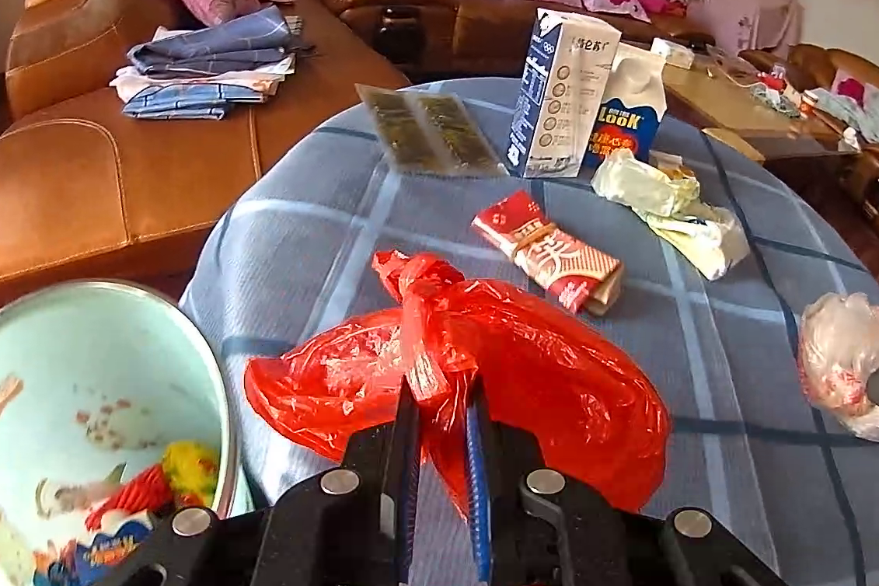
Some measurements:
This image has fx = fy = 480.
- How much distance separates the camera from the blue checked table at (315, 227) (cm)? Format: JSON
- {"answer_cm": 27.7}
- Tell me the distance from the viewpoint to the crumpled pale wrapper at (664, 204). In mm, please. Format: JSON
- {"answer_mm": 325}
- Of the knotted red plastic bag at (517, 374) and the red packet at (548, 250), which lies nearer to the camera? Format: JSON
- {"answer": "knotted red plastic bag"}
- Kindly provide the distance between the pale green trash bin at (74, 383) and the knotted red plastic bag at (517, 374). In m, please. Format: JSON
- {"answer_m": 0.319}
